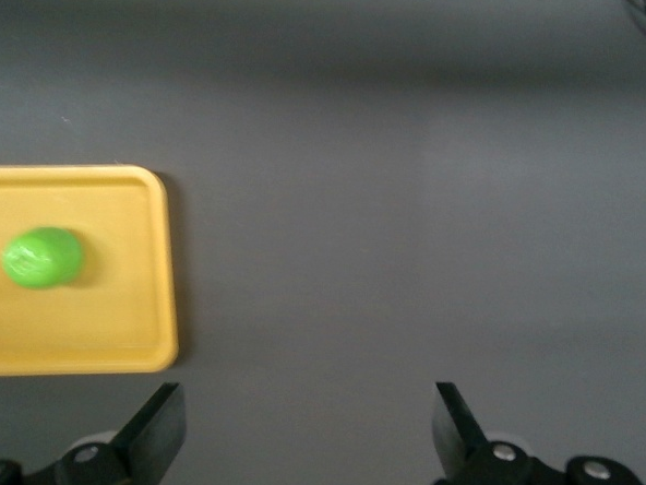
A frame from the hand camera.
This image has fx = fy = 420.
- Which is further into the scene, pixel column 84, row 471 or pixel column 571, row 131? Use a full sentence.
- Of pixel column 84, row 471 and pixel column 571, row 131, the more distant from the viewpoint is pixel column 571, row 131.
- From pixel column 462, row 307, how far is pixel column 175, row 203? Use a full sentence.
- The distance from pixel column 462, row 307 to pixel column 175, row 203 is 41.0 centimeters.
- How far does the camera sit from pixel column 175, row 203? Use a full sentence.
- The distance from the camera to pixel column 175, row 203 is 55.0 centimeters.
